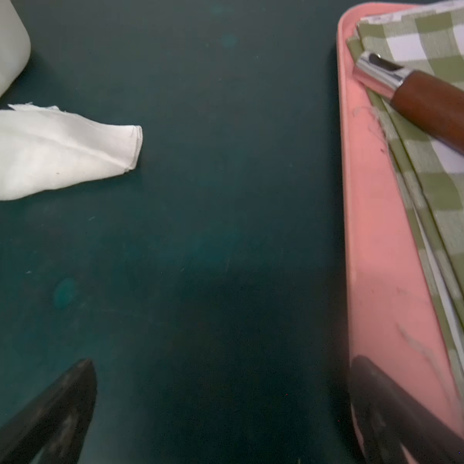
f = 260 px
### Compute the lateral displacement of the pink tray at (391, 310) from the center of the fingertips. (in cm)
Roughly 9.0 cm to the right.

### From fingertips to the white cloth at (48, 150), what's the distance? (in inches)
About 6.3 in.

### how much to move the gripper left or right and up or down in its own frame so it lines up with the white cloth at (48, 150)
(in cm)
It's 10.8 cm to the left and 5.5 cm up in the gripper's frame.

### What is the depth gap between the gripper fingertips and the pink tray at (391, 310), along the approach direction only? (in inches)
The pink tray at (391, 310): 1.6 in.

